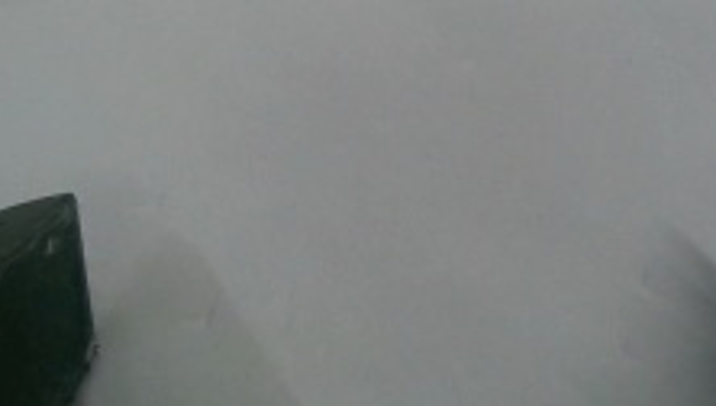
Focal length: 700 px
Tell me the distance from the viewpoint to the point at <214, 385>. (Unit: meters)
0.098 m, roughly.
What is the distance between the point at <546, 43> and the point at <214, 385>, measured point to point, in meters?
That's roughly 0.080 m.
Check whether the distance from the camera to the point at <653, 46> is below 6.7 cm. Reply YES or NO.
NO
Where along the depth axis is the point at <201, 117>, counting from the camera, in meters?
Its depth is about 0.117 m.
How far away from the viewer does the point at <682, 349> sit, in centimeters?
Somewhere near 10.1 cm.
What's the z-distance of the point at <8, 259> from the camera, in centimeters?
6.9 cm from the camera.
